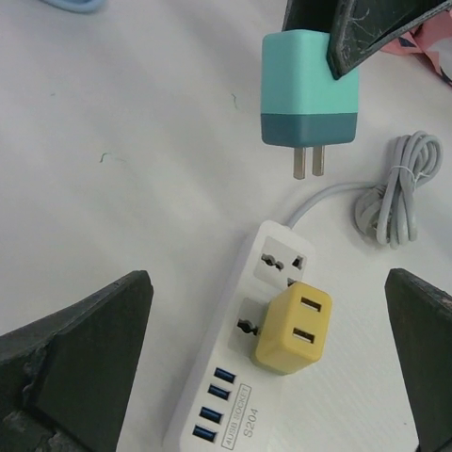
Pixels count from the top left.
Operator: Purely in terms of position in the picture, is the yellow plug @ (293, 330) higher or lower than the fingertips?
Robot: Lower.
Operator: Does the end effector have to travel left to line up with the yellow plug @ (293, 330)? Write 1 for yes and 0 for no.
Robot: 0
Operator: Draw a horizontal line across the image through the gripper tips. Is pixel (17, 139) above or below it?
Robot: Above.
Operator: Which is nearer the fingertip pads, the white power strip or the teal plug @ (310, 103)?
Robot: The teal plug.
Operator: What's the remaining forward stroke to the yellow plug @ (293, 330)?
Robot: Approx. 1.2 cm.
